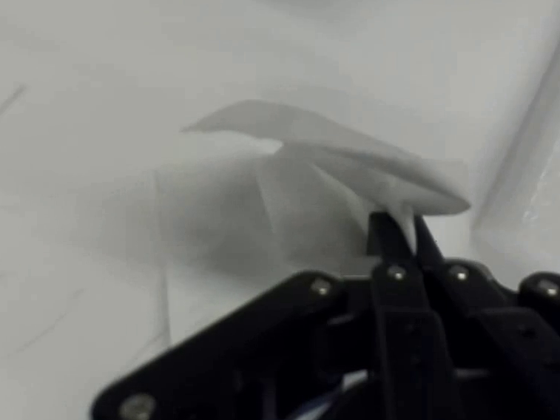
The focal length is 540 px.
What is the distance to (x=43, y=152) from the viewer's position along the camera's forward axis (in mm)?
179

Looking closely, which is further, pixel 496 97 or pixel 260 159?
pixel 496 97

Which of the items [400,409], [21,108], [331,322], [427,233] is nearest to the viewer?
[400,409]

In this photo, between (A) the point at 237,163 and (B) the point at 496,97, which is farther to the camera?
(B) the point at 496,97

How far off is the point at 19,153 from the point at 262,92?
8.7 cm

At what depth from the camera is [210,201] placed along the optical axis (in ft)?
0.635

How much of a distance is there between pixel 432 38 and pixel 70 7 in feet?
0.480

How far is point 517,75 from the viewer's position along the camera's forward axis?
245mm

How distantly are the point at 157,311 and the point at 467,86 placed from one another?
0.160 m

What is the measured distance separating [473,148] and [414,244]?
0.106 metres

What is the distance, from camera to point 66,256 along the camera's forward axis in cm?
17.7

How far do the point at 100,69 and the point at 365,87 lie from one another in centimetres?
10.2

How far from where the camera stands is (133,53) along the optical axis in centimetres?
19.2

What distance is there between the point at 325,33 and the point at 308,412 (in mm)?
153

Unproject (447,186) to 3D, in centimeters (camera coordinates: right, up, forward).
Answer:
(5.1, 0.7, 16.4)

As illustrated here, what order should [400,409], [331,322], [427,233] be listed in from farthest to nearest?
[427,233], [331,322], [400,409]

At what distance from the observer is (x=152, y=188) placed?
188mm

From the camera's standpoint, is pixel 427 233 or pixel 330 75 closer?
pixel 427 233

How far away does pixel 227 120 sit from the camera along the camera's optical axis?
19.1 centimetres

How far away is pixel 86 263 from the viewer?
0.178m

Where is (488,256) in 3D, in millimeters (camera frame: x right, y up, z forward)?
(87, -19, 225)

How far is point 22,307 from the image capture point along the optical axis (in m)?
0.171

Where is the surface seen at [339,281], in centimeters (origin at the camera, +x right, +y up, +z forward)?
(1.4, -1.6, 12.5)
